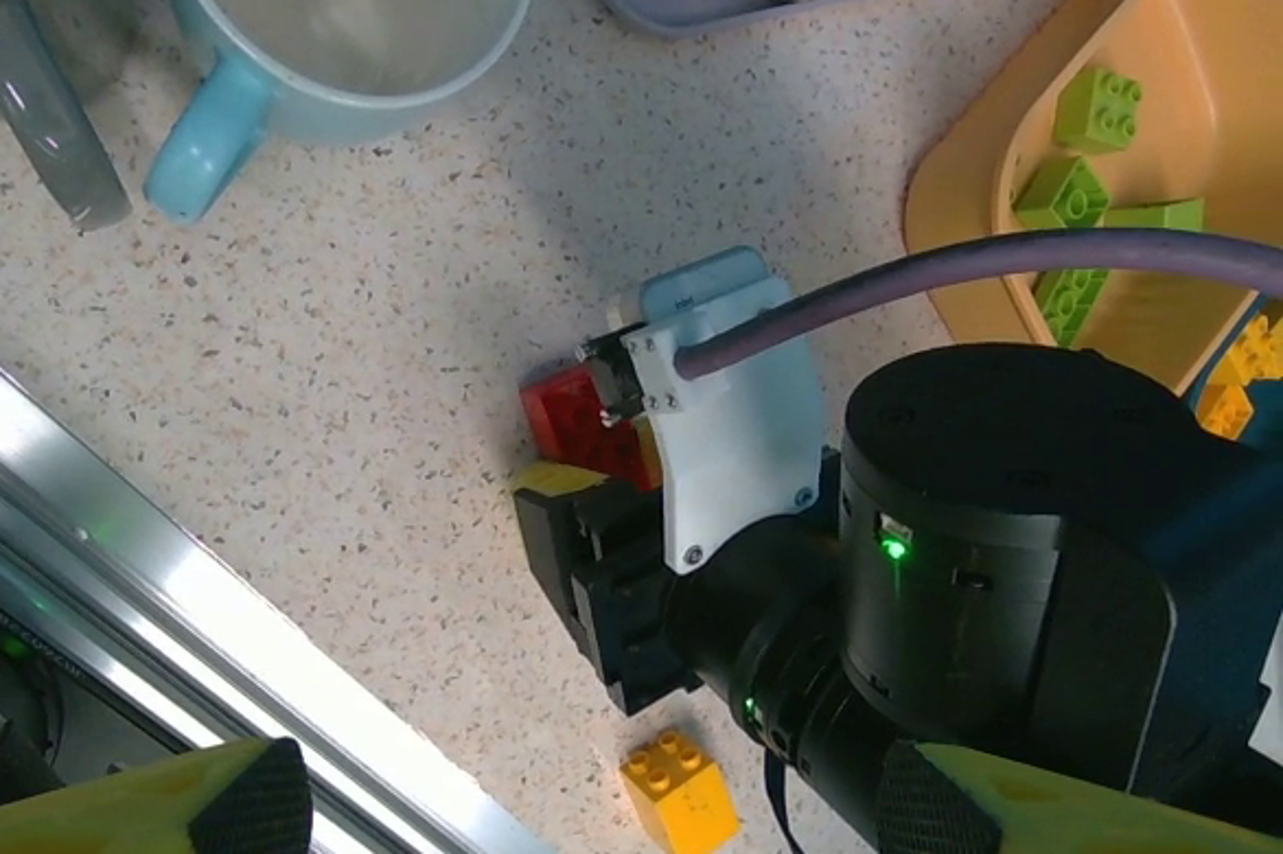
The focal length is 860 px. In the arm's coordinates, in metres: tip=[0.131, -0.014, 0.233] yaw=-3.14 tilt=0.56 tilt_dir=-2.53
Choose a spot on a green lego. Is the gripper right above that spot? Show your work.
Green lego: at (1095, 121)
Where the gripper would land: (298, 473)
Error right in the picture ≈ 0.365 m
Error up in the picture ≈ 0.147 m
Picture right, in the arm's axes = (cos(yaw), sin(yaw)) = (cos(-3.14), sin(-3.14)) = (-1.000, -0.002)
Picture up, in the arm's axes = (-sin(yaw), cos(yaw)) = (0.002, -1.000)
Move = error right × picture right + error up × picture up = 0.365 × (-1.000, -0.002) + 0.147 × (0.002, -1.000) = (-0.365, -0.148) m
New position = tip + move = (0.131, -0.014) + (-0.365, -0.148) = (-0.234, -0.162) m
Distance to move = √((-0.365)² + (-0.148)²) = 0.394 m
Lined up (within 0.02 m)? 0.394 ≥ 0.02, so no
